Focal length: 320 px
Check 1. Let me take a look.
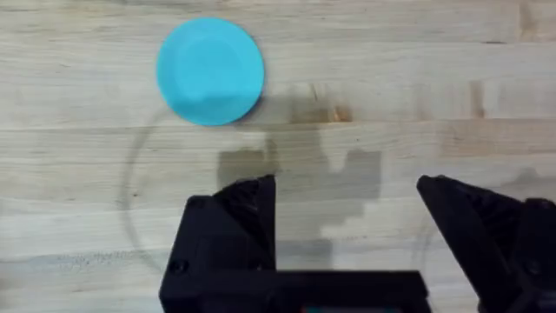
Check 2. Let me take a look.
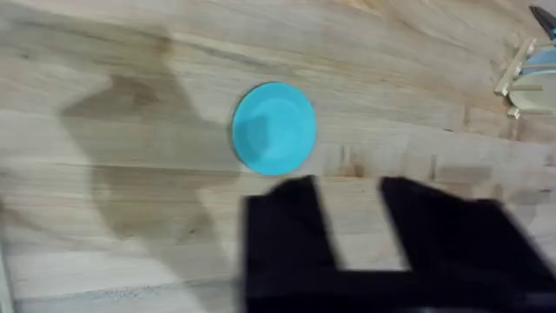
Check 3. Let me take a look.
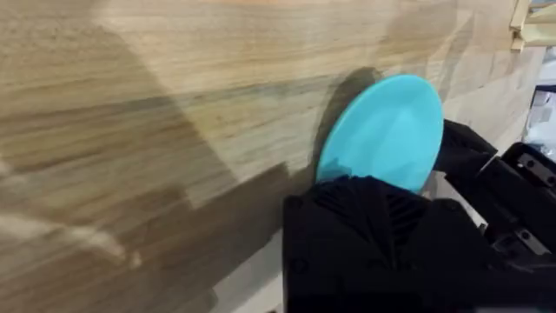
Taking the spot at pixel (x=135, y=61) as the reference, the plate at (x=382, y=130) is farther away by 3.7 inches.
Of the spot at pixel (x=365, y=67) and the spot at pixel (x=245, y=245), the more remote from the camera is the spot at pixel (x=365, y=67).
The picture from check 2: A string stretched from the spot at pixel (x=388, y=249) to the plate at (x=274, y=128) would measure 12.1 inches.
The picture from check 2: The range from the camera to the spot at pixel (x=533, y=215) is 29.1 inches.
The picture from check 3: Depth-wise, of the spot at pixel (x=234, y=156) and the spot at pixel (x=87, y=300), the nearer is the spot at pixel (x=87, y=300).
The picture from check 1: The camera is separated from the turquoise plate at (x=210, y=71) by 13.6 inches.
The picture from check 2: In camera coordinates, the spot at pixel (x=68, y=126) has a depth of 11.9 inches.
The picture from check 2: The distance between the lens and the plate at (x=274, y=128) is 15.5 inches.
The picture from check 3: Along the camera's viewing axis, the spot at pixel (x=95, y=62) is 3.7 inches out.
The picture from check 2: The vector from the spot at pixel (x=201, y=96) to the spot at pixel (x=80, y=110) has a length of 4.7 inches.
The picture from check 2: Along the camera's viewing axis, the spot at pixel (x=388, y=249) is 21.2 inches out.
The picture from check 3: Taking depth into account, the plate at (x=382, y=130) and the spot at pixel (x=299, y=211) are 3.2 inches apart.
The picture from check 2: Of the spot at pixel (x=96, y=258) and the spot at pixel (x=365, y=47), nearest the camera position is the spot at pixel (x=96, y=258).
